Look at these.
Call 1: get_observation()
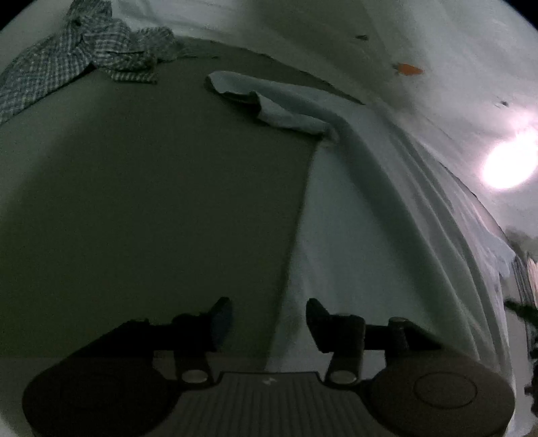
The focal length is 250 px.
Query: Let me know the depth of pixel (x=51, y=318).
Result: Pixel (x=51, y=318) sits about 13.3 cm away.
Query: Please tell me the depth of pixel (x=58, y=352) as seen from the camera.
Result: Depth: 12.4 cm.
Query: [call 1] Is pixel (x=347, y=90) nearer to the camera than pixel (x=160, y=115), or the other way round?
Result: Pixel (x=160, y=115) is closer.
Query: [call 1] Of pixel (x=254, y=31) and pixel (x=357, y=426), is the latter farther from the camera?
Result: No
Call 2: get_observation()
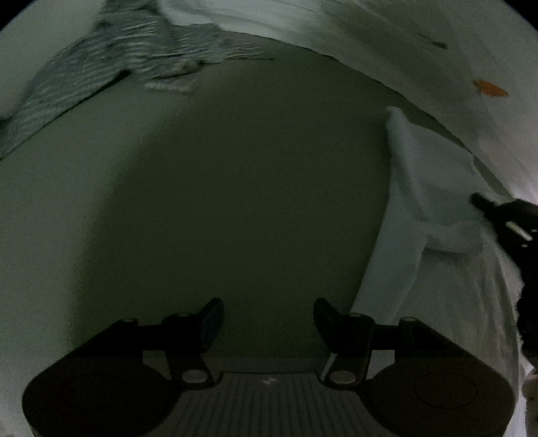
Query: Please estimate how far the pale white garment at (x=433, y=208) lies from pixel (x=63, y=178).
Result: Somewhere around 45.1 cm.
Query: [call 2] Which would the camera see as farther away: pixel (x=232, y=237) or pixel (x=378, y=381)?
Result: The farther one is pixel (x=232, y=237).
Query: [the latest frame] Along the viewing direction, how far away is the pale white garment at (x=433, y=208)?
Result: Around 26.8 cm.
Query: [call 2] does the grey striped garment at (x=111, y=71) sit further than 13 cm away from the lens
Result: Yes
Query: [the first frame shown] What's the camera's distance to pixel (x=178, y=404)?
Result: Estimated at 4.9 cm.
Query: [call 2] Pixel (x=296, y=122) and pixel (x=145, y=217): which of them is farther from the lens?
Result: Looks like pixel (x=296, y=122).
